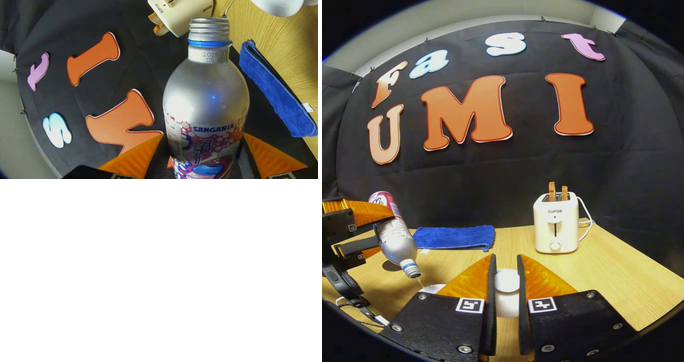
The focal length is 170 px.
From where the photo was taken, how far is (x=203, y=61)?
3.70 inches

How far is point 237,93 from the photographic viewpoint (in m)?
0.091

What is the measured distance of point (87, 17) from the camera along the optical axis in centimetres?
65.2

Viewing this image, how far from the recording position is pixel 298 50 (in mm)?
194

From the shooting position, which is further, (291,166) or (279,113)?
(279,113)

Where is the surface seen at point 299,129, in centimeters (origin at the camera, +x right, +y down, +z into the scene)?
(38.1, 15.3, 32.5)

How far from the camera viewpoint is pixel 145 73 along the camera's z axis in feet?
1.949

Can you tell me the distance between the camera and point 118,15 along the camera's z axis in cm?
67.6

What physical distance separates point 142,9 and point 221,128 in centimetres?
70.7

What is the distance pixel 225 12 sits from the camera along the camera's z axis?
0.357m

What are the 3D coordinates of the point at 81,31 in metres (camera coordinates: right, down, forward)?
(-0.401, -0.293, 0.696)

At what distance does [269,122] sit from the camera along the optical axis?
0.461 meters

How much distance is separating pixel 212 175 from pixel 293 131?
44.1 cm

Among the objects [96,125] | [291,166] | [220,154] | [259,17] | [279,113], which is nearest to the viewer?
[291,166]

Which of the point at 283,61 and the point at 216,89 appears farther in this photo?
the point at 283,61

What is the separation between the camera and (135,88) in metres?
0.608

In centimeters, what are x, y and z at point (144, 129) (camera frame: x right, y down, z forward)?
(-6.0, 16.7, 59.0)

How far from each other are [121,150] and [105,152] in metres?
0.098

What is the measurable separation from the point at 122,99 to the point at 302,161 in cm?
76.2

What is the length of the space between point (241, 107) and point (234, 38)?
46.7cm

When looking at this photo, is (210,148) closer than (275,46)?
Yes

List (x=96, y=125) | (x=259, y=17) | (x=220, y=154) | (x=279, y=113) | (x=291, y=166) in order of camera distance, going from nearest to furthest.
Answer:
(x=291, y=166) < (x=220, y=154) < (x=259, y=17) < (x=279, y=113) < (x=96, y=125)

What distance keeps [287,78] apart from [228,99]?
1.057ft
